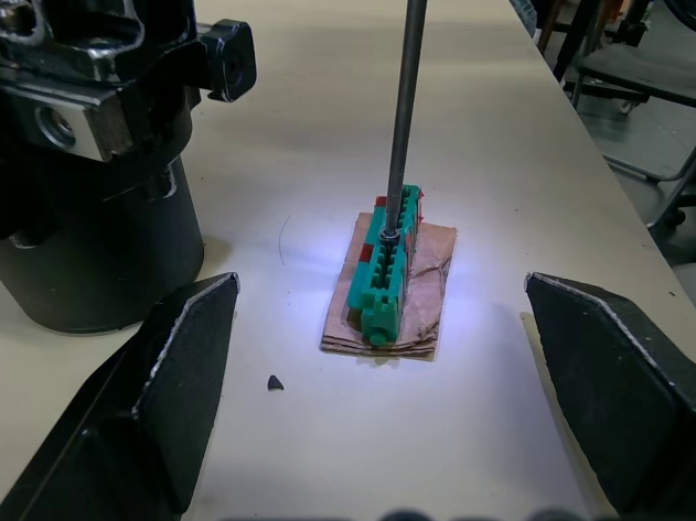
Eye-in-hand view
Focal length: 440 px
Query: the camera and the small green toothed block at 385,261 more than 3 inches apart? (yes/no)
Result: yes
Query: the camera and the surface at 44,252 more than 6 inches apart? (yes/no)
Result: no
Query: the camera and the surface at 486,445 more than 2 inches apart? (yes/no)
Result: yes
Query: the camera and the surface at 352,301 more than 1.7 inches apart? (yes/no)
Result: yes
